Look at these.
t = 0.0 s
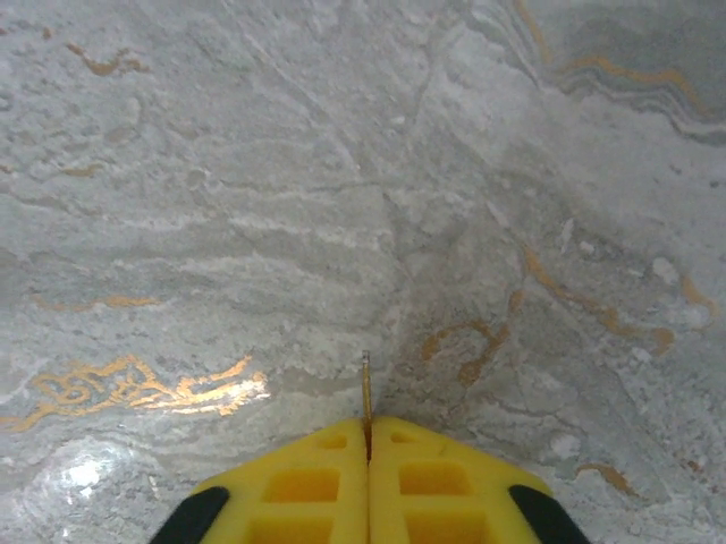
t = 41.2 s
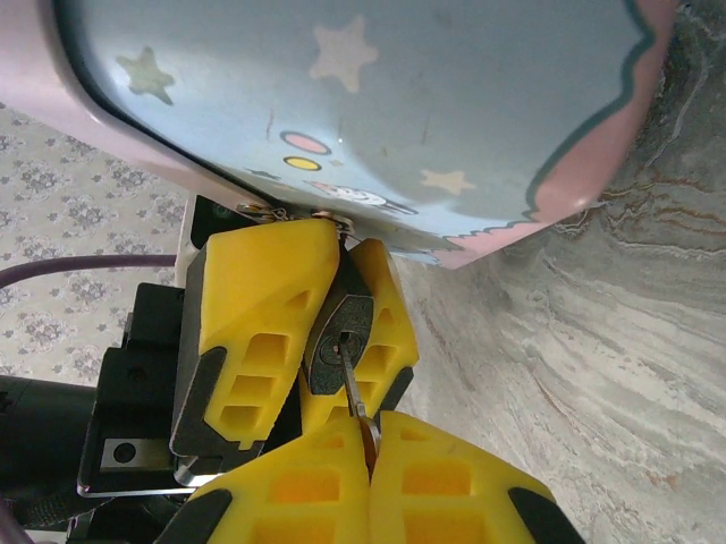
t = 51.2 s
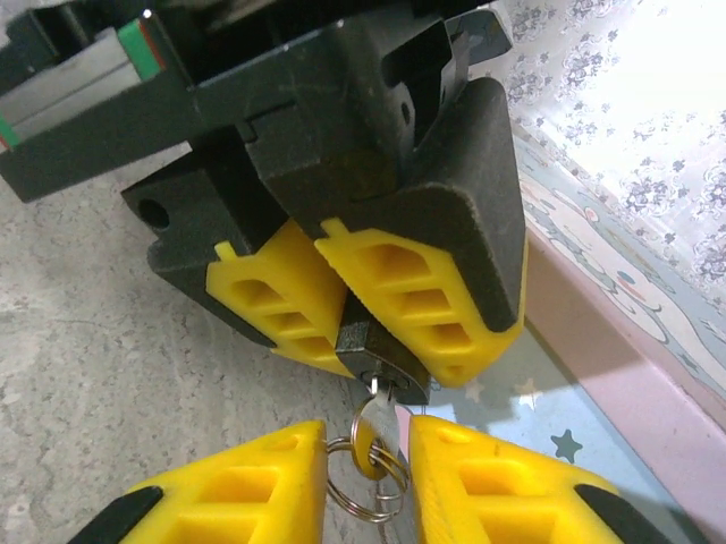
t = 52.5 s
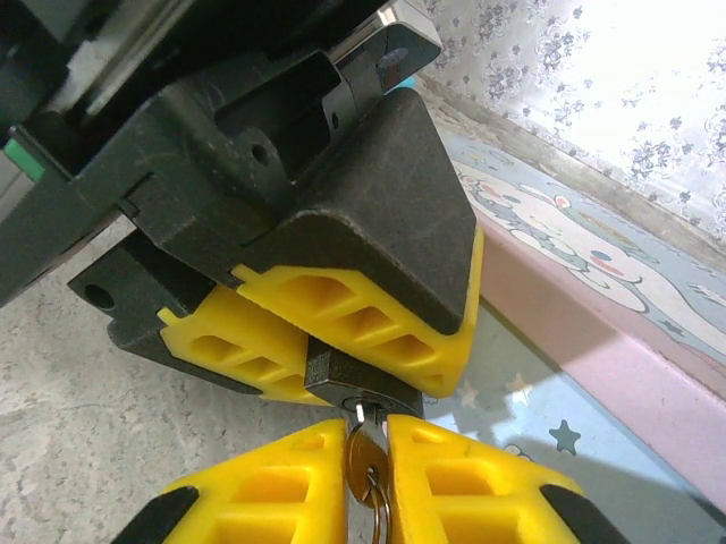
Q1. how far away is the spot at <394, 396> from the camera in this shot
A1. 0.098 metres.

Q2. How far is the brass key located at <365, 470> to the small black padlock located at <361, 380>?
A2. 0.020 metres.

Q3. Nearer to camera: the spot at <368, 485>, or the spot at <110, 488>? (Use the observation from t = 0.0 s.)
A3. The spot at <368, 485>.

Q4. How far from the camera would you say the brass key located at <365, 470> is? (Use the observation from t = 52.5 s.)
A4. 0.079 metres.

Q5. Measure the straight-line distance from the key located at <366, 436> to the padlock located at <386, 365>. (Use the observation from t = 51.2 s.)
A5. 0.015 metres.

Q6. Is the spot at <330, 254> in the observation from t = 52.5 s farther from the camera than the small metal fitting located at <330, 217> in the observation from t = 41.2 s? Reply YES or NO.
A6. NO.

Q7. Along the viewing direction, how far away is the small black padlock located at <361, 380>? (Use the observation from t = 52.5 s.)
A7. 0.094 metres.

